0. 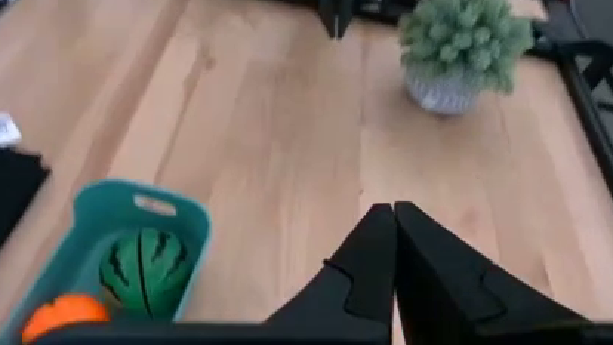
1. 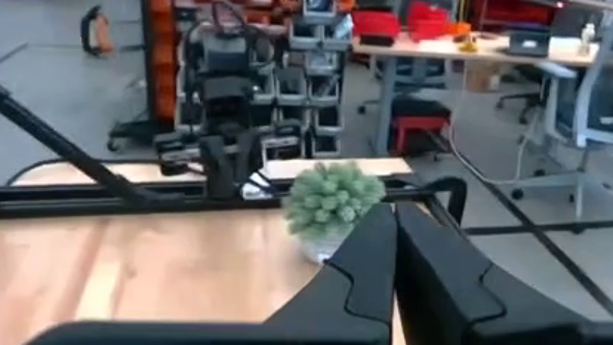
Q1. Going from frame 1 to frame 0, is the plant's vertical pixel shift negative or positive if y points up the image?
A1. positive

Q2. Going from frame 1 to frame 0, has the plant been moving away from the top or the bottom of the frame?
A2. the bottom

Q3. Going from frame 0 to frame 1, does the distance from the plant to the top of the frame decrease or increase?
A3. increase

